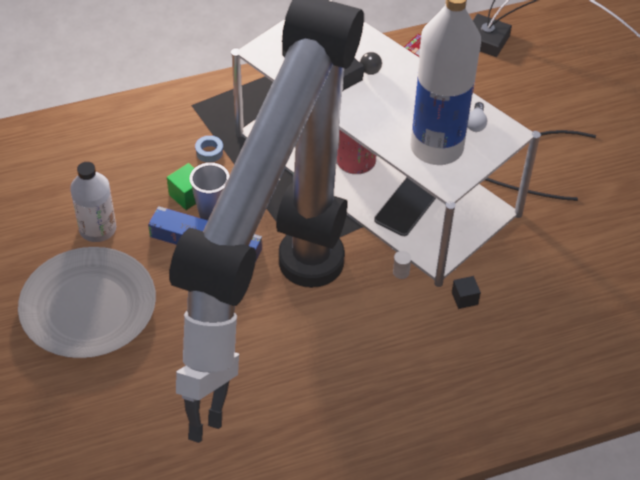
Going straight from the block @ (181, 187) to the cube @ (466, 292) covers 0.5m.
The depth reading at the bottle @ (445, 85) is 1.9m.
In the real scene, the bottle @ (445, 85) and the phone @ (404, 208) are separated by 0.4m, point to point.
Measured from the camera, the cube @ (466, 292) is 2.0m away.
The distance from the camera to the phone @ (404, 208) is 2.2m.
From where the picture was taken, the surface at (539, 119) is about 2.3m away.
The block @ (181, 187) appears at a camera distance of 2.2m.
